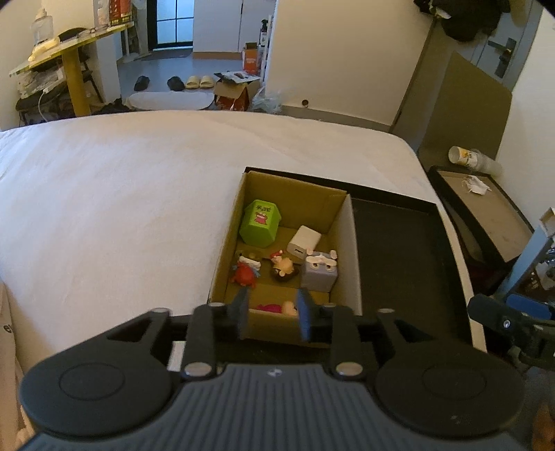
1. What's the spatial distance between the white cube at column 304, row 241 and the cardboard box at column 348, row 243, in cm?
7.4 cm
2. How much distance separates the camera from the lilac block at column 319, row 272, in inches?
12.5 in
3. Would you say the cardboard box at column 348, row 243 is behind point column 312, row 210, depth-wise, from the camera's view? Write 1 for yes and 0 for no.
0
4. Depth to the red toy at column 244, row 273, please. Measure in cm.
32.3 cm
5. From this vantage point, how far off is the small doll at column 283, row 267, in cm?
33.3 cm
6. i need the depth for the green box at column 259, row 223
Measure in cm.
34.2 cm
